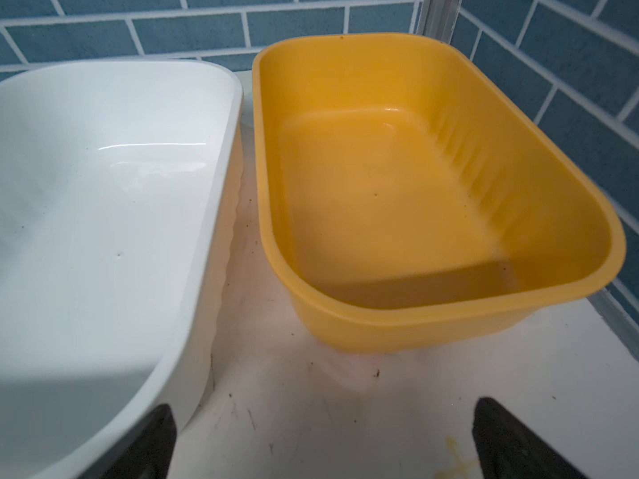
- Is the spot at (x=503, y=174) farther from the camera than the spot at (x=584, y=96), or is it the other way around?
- the spot at (x=584, y=96)
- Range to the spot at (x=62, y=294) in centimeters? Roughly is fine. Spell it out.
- eighteen centimetres
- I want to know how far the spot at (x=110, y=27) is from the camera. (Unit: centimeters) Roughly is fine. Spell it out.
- thirty-four centimetres
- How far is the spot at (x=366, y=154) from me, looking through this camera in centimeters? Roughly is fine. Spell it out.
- twenty-seven centimetres
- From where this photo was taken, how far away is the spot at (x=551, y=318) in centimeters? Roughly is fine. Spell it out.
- eighteen centimetres
